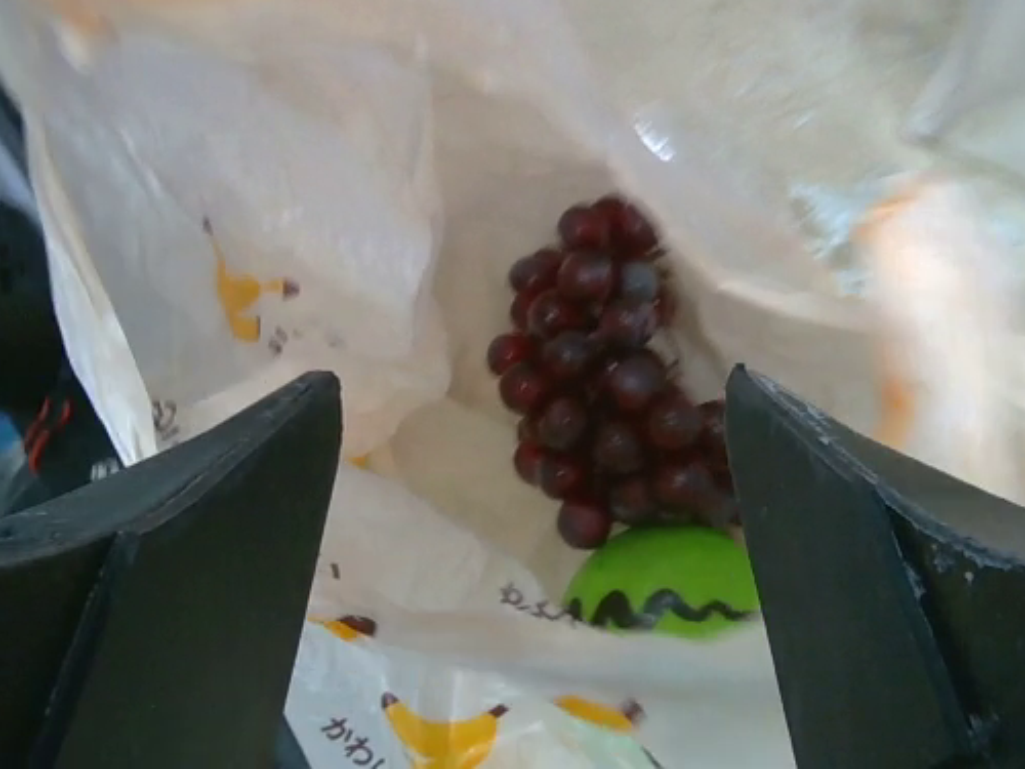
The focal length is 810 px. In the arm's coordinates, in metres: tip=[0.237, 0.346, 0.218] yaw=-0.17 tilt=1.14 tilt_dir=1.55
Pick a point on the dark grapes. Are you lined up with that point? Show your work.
Dark grapes: at (595, 368)
Going straight down, the gripper lands at: (653, 431)
Gap right in the image ≈ -0.020 m
Gap up in the image ≈ 0.023 m
Image right, in the arm's axes = (cos(yaw), sin(yaw)) = (cos(-0.17), sin(-0.17)) = (0.986, -0.169)
Image up, in the arm's axes = (-sin(yaw), cos(yaw)) = (0.169, 0.986)
Move = gap right × image right + gap up × image up = -0.020 × (0.986, -0.169) + 0.023 × (0.169, 0.986) = (-0.016, 0.026) m
Target = tip + move = (0.237, 0.346) + (-0.016, 0.026) = (0.221, 0.372) m
Length of the move = √((-0.016)² + 0.026²) = 0.031 m
Lined up (within 0.02 m)? 0.031 ≥ 0.02, so no
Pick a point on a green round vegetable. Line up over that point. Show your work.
Green round vegetable: at (665, 581)
Going straight down, the gripper lands at: (653, 431)
Gap right in the image ≈ 0.002 m
Gap up in the image ≈ -0.048 m
Image right, in the arm's axes = (cos(yaw), sin(yaw)) = (cos(-0.17), sin(-0.17)) = (0.986, -0.169)
Image up, in the arm's axes = (-sin(yaw), cos(yaw)) = (0.169, 0.986)
Move = gap right × image right + gap up × image up = 0.002 × (0.986, -0.169) + (-0.048) × (0.169, 0.986) = (-0.006, -0.048) m
Target = tip + move = (0.237, 0.346) + (-0.006, -0.048) = (0.231, 0.298) m
Length of the move = √((-0.006)² + (-0.048)²) = 0.048 m
Lined up already (within 0.02 m)? 0.048 ≥ 0.02, so no
